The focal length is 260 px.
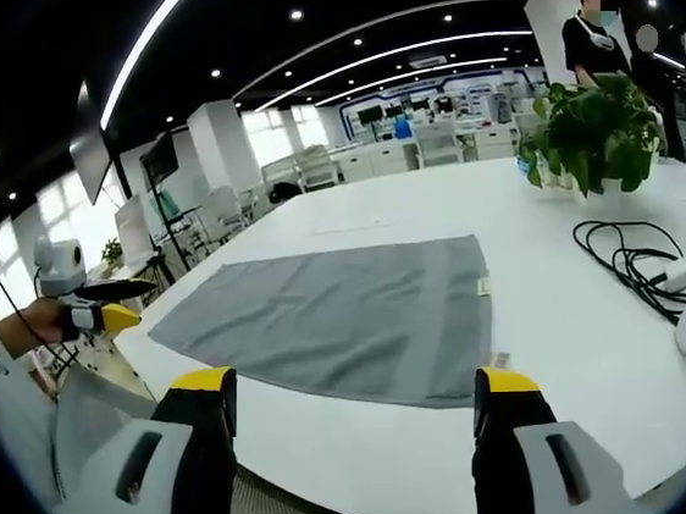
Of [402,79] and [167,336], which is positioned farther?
[402,79]

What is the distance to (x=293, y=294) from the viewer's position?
0.467 m

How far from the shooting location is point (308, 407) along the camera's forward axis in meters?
0.249

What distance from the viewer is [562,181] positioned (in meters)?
0.478

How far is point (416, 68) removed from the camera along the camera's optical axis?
5.075m

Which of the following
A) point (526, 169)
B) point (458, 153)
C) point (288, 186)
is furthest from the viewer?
point (288, 186)

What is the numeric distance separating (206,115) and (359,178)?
324.3 centimetres

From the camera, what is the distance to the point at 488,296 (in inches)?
11.95

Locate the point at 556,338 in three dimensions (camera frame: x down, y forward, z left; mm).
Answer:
(91, 202, -235)

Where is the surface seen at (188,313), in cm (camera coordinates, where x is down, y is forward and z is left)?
(13.7, 53.7, 37.6)

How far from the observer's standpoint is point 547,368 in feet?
0.594

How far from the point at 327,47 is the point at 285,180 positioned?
2946mm

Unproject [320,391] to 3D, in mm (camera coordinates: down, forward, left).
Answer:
(152, 263, 26)

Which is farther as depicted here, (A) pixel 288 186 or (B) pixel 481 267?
(A) pixel 288 186

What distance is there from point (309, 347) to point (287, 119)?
6.796 meters

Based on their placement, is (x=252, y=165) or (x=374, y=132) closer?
(x=252, y=165)

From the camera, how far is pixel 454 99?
5.097 meters

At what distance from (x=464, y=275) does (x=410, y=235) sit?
0.200m

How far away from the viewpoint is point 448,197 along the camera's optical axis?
674 millimetres

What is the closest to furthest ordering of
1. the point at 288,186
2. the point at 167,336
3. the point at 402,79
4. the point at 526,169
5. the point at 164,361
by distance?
the point at 164,361, the point at 167,336, the point at 526,169, the point at 288,186, the point at 402,79

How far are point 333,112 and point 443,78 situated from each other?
3090 millimetres

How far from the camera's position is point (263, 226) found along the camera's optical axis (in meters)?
1.052

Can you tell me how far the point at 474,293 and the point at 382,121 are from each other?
618.9cm
